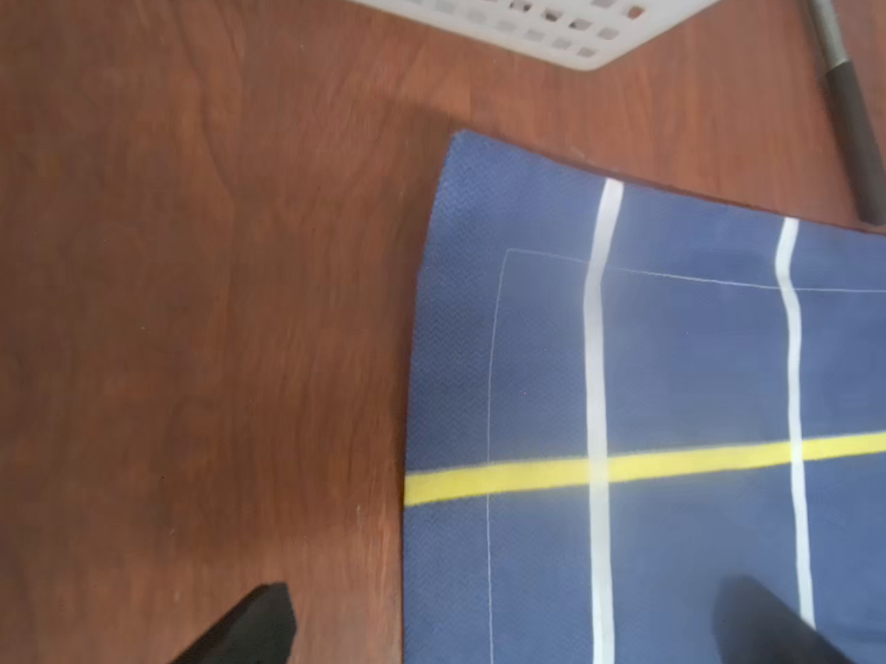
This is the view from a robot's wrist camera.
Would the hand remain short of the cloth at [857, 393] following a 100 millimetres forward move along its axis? Yes.
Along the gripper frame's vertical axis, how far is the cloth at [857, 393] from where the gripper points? Down: 44 millimetres.
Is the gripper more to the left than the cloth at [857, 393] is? Yes.
